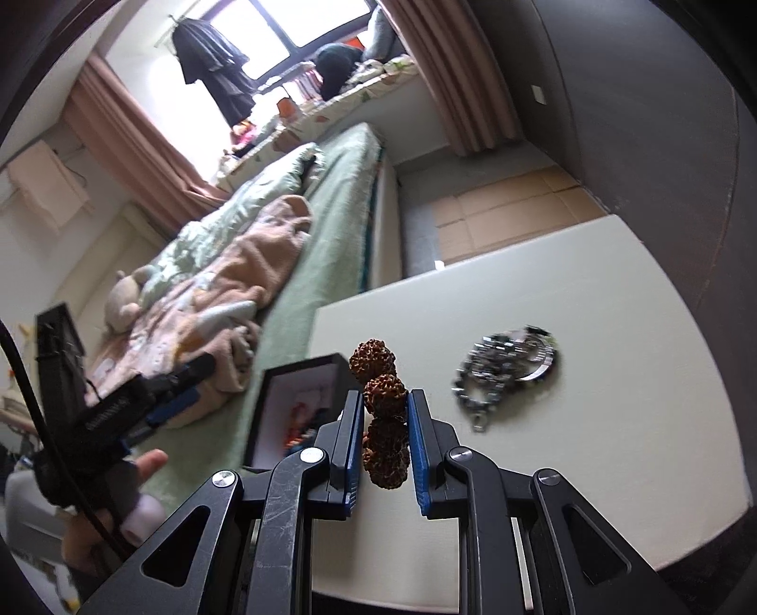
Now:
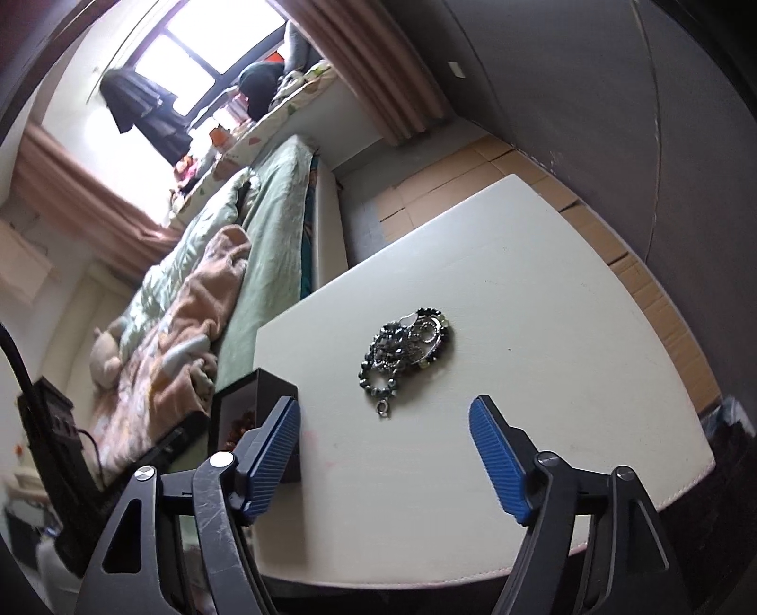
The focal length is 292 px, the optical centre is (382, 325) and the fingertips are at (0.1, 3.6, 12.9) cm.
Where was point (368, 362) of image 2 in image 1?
[465, 370]
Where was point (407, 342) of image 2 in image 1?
[515, 357]
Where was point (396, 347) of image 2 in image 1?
[504, 361]
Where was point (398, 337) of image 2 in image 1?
[507, 350]
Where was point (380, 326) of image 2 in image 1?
[482, 335]
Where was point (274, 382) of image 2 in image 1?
[346, 371]
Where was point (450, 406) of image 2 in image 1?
[553, 432]
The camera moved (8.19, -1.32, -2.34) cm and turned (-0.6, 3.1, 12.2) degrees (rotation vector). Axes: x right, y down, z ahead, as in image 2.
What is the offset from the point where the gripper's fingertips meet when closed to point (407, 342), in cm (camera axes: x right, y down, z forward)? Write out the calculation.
In image 1: (515, 357)
Lens distortion: too large to triangulate
Depth by eye ≈ 25.9 cm
Right of the camera = (x − centre x) × depth / focal length = (407 − 382) × 25.9 / 292 = 2.2 cm
Down from the camera = (y − centre y) × depth / focal length = (342 − 325) × 25.9 / 292 = 1.5 cm
Offset = (right, down, depth) − fingertips = (2.2, 1.5, 25.9) − (0.1, 3.6, 12.9) = (2.1, -2.1, 13.0) cm
Between the fingers? no
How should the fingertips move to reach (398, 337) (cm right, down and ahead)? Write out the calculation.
In image 1: (507, 350)
Lens distortion: too large to triangulate
Depth by eye ≈ 25.9 cm
Right of the camera = (x − centre x) × depth / focal length = (398 − 382) × 25.9 / 292 = 1.4 cm
Down from the camera = (y − centre y) × depth / focal length = (337 − 325) × 25.9 / 292 = 1.1 cm
Offset = (right, down, depth) − fingertips = (1.4, 1.1, 25.9) − (0.1, 3.6, 12.9) = (1.3, -2.5, 13.0) cm
Between the fingers? no
